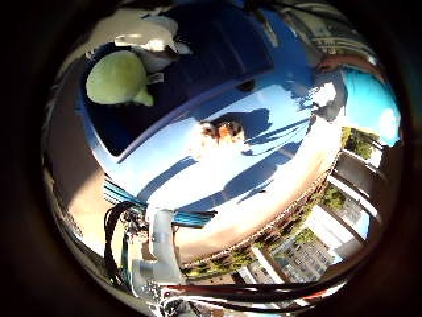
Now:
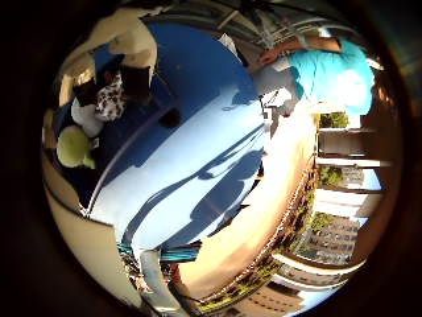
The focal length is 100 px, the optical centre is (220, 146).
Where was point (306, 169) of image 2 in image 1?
[316, 182]
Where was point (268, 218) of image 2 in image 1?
[265, 211]
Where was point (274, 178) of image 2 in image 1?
[287, 177]
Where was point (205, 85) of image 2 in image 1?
[278, 64]
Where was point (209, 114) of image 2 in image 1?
[276, 92]
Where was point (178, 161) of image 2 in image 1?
hidden
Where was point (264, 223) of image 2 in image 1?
[260, 215]
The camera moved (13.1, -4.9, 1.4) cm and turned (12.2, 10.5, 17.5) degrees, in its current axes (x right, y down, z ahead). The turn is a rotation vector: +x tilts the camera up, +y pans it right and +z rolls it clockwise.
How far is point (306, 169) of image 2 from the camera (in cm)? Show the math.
Match in image 1: (316, 182)
Lens distortion: too large to triangulate
Estimated depth ≈ 455.8 cm
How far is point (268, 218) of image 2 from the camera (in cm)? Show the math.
Match in image 1: (265, 211)
Lens distortion: too large to triangulate
Estimated depth ≈ 235.7 cm
